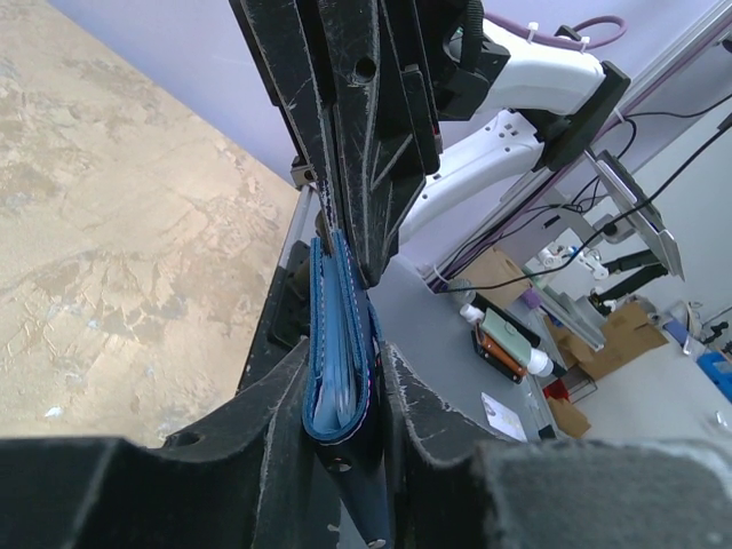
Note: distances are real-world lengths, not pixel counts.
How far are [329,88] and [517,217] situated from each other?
0.663m

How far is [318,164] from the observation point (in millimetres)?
170

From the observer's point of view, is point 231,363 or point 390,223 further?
point 231,363

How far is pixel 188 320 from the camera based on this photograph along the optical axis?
0.399 meters

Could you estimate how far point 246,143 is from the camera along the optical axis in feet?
2.377

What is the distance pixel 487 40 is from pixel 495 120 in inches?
6.79

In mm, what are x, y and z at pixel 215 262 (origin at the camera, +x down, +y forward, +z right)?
(-17, 478, -169)

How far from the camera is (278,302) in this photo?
19.37 inches

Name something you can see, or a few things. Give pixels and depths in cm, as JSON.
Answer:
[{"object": "card holder", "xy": [340, 366], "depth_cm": 11.7}]

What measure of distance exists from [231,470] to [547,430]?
2.532 feet

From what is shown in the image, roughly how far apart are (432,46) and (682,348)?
287.4cm

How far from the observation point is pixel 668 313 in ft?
8.622

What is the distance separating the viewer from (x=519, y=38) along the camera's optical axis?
0.369 meters

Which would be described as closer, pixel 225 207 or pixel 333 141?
pixel 333 141

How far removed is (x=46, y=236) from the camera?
354 mm

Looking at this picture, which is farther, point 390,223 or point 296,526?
point 390,223

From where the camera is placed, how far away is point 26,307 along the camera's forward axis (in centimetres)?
30.6

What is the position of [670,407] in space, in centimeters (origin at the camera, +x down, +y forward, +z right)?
(69.7, 237.1, 160.1)
